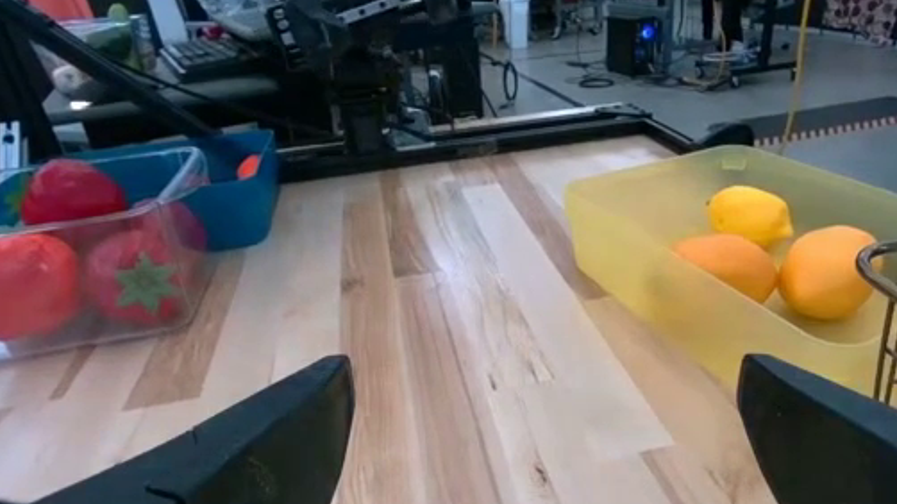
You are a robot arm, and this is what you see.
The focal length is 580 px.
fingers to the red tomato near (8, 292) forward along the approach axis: 26 cm.
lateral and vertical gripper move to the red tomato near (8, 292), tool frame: 34 cm left; 8 cm down.
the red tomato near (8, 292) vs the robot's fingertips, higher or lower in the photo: Higher.
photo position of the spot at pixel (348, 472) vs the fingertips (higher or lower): Lower.
